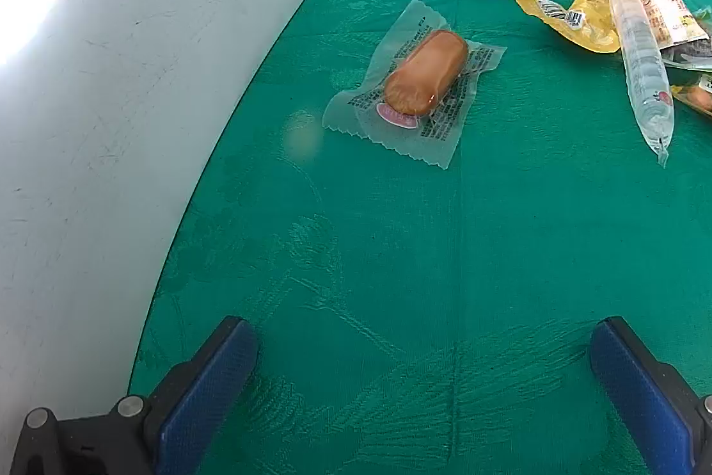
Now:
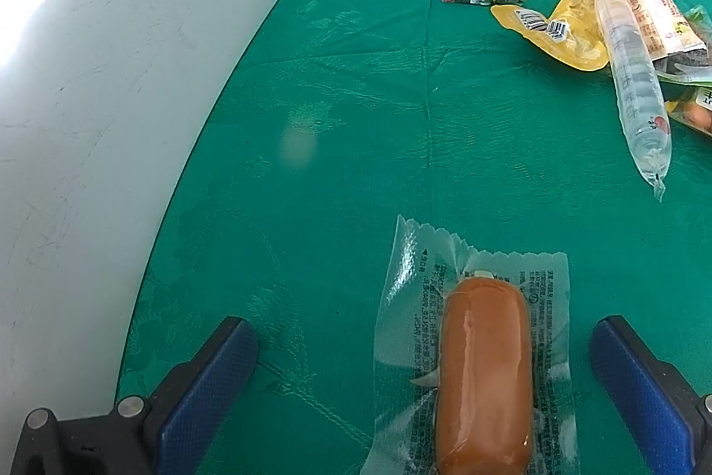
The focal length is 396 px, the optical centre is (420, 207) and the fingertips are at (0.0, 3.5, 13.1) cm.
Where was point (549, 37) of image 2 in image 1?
[567, 24]
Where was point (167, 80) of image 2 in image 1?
[220, 37]
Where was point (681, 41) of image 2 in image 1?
[686, 32]
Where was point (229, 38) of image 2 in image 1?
[274, 11]
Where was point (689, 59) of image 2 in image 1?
[694, 50]
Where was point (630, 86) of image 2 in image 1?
[638, 67]
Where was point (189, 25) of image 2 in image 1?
out of view
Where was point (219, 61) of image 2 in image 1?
[265, 30]
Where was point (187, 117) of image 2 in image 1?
[234, 74]
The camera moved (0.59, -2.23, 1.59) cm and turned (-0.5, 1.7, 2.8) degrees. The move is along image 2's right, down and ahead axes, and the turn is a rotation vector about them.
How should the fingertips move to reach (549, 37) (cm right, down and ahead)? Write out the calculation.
Match in image 1: (567, 24)
Lens distortion: too large to triangulate
Depth by eye ≈ 18.6 cm
Right of the camera ≈ 6.8 cm
Down from the camera ≈ -8.9 cm
From the fingertips = (right, down, depth) - fingertips = (6.8, -8.9, 18.6) - (0.0, 3.5, 13.1) = (6.8, -12.4, 5.5) cm
Would the fingertips close on that exact spot? no
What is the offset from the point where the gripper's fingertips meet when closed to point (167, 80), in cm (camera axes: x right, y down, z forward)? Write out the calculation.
Match in image 1: (220, 37)
Lens distortion: too large to triangulate
Depth by eye ≈ 13.7 cm
Right of the camera ≈ -10.8 cm
Down from the camera ≈ -5.4 cm
From the fingertips = (right, down, depth) - fingertips = (-10.8, -5.4, 13.7) - (0.0, 3.5, 13.1) = (-10.8, -8.9, 0.6) cm
Would the fingertips close on that exact spot? no
